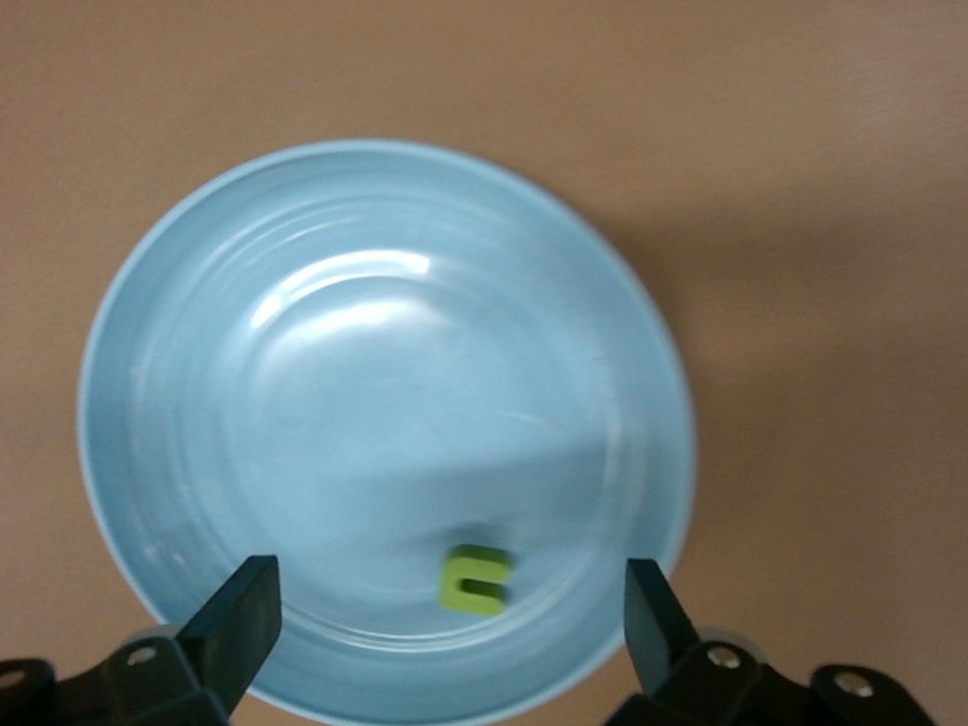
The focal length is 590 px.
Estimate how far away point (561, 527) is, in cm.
20.8
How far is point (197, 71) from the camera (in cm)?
19.4
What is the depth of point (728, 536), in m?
0.21
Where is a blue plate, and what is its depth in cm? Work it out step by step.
Location: (368, 362)
Edge pixels: (79, 432), (691, 432)
Apparent size = 691 - 79 = 612 px
Physical size: about 19.7 cm
Depth = focal length * physical size / apparent size = 590 * 19.7 / 612 = 19.0 cm
